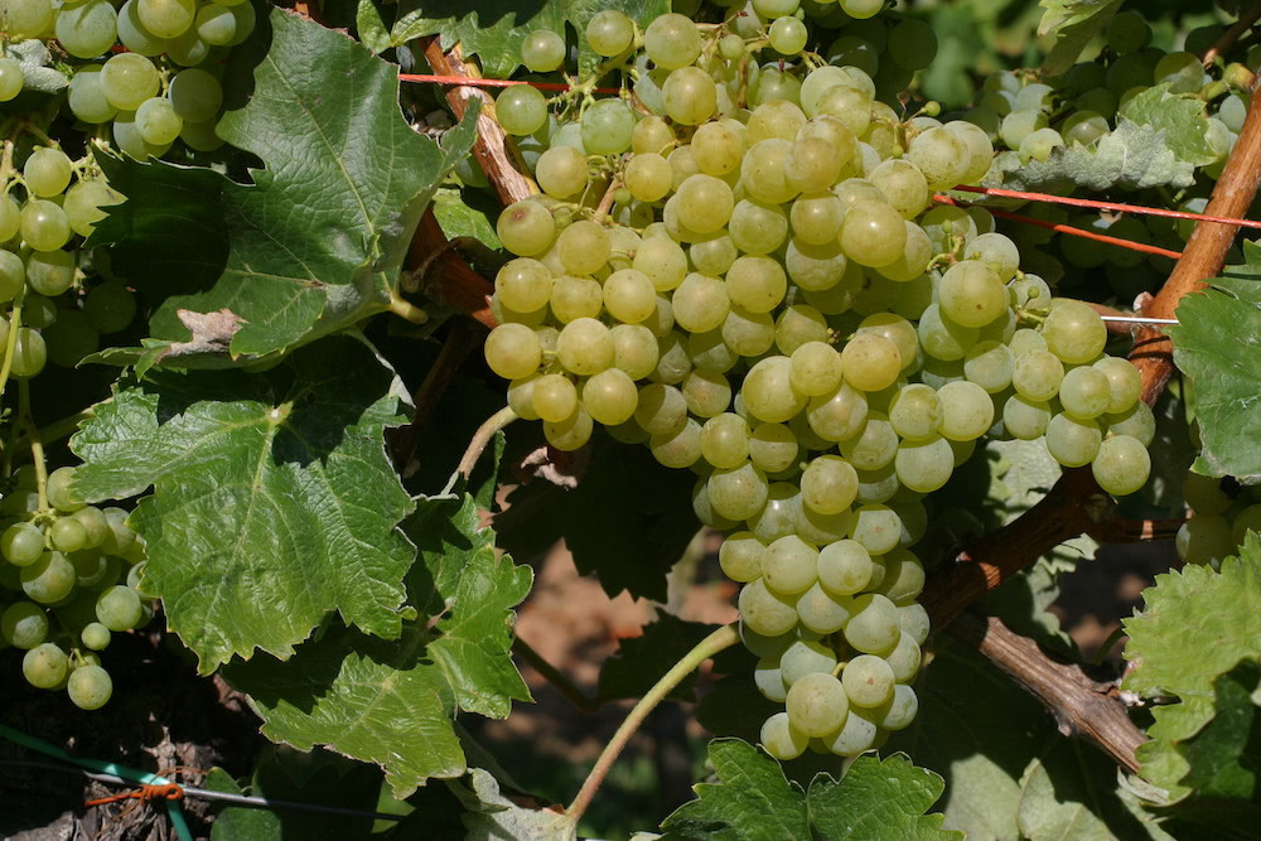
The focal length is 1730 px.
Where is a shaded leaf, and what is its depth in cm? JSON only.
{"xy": [291, 202], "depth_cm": 45.5}
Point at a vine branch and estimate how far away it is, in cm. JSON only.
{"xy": [1056, 687], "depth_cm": 47.8}
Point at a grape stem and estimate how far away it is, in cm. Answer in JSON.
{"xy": [643, 710], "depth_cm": 46.1}
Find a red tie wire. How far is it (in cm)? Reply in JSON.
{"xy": [1072, 230], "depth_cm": 48.9}
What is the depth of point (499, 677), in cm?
45.9
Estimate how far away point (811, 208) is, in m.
0.41
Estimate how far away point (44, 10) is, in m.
0.45
